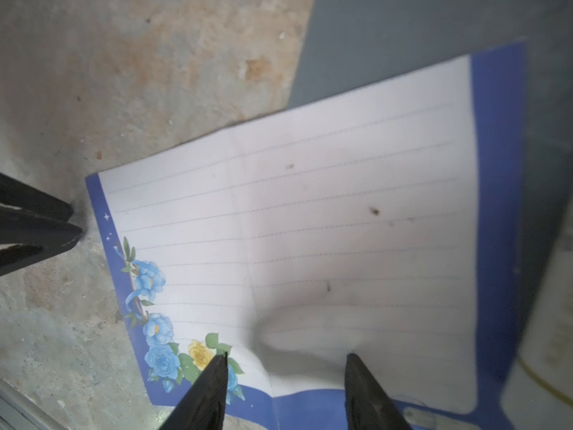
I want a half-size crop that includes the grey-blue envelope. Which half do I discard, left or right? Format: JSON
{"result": "left"}
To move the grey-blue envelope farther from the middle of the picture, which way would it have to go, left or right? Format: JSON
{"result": "right"}
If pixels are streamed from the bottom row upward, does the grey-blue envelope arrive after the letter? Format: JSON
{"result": "yes"}
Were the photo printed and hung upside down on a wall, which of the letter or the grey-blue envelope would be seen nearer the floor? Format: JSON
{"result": "the grey-blue envelope"}
